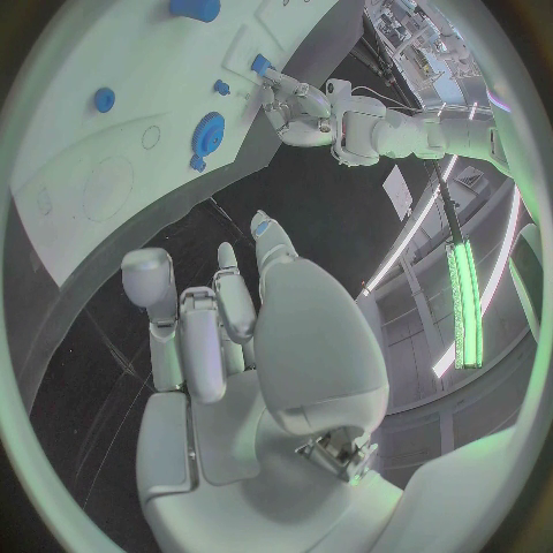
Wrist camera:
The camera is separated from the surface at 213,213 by 0.948 metres.
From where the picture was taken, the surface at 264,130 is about 0.361 metres away.
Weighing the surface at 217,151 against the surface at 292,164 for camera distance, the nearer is the surface at 217,151.
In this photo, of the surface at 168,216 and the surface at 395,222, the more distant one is the surface at 395,222.
